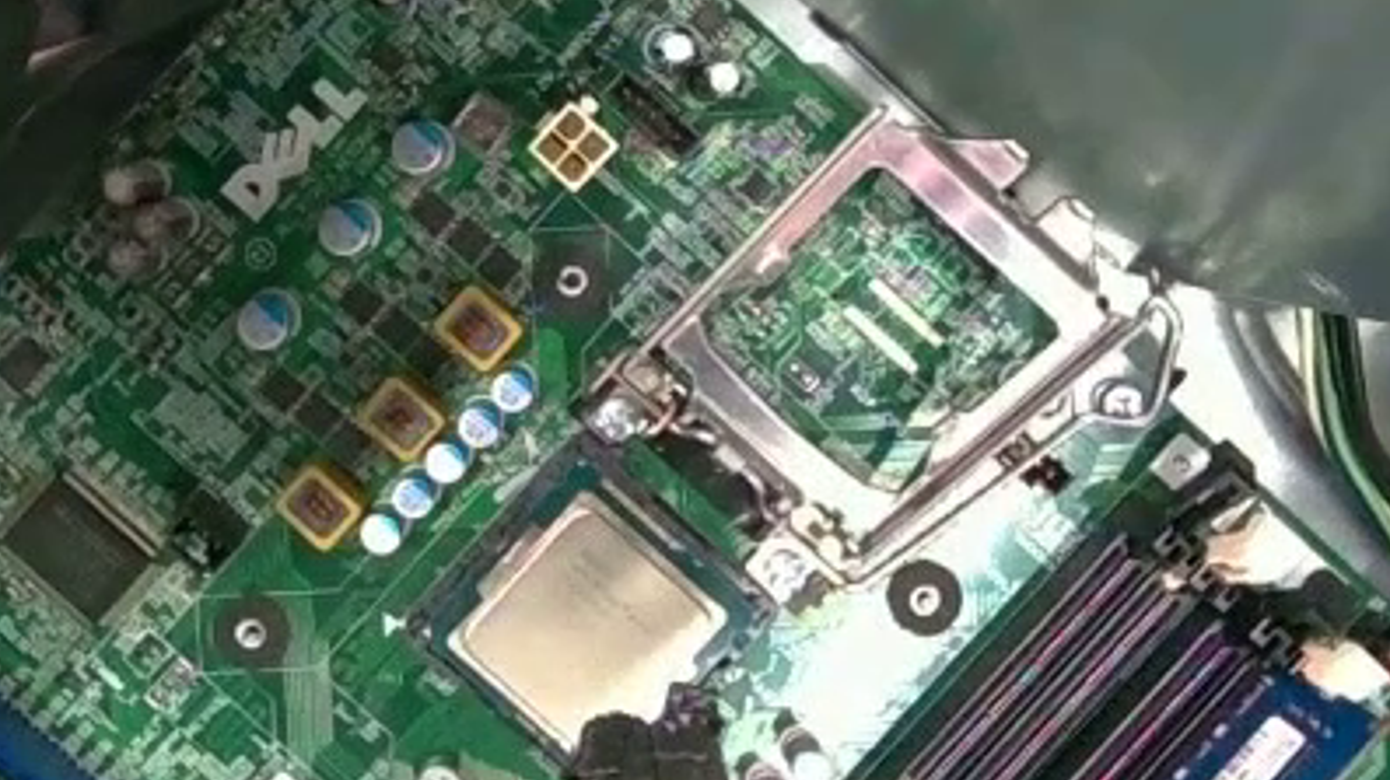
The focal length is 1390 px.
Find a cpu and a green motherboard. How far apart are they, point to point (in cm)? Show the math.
Cpu: pixel (586, 610), depth ≈ 21.1 cm
Green motherboard: pixel (148, 393), depth ≈ 21.7 cm
Gap across the image ≈ 7.5 cm
Depth gap = 21.7 - 21.1 = 0.6 cm
Total distance = √(gap across the image² + depth gap²) = √(7.5² + 0.6²) = 7.5 cm
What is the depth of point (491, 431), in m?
0.209
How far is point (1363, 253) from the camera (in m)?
0.135
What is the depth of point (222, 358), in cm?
21.7
